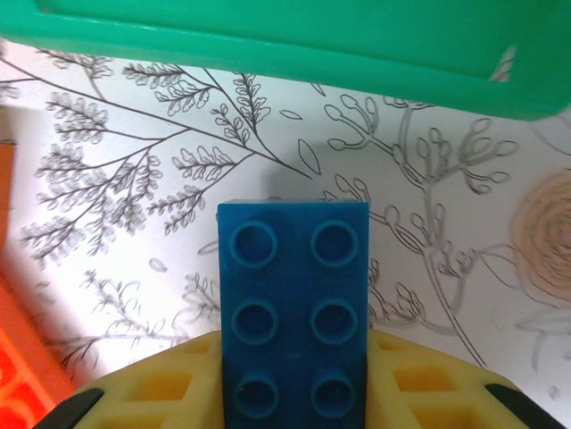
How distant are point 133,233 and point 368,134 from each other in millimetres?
76

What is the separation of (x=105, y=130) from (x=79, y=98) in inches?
0.48

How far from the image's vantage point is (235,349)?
73 millimetres

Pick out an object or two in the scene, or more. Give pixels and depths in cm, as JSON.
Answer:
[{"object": "blue lego", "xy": [294, 304], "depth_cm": 7.2}, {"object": "green bin", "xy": [268, 36], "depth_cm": 6.6}]

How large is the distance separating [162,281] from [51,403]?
44 millimetres

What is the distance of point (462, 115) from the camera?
99mm

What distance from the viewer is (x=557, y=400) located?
0.341 feet

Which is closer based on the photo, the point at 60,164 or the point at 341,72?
the point at 341,72

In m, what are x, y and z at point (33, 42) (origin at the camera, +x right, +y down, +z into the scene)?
(-0.054, -0.036, 0.073)

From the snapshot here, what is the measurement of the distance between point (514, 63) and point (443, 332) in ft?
0.245

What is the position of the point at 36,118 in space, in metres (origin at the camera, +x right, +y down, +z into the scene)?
(-0.076, -0.029, 0.103)

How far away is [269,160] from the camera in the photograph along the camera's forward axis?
102 millimetres

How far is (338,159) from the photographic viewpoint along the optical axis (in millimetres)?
101

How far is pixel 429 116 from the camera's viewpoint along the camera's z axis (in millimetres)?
99

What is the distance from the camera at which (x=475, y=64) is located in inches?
2.58

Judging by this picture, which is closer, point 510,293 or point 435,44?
point 435,44

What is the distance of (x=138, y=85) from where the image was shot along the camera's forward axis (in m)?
0.102

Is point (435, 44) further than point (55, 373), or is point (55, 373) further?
point (55, 373)
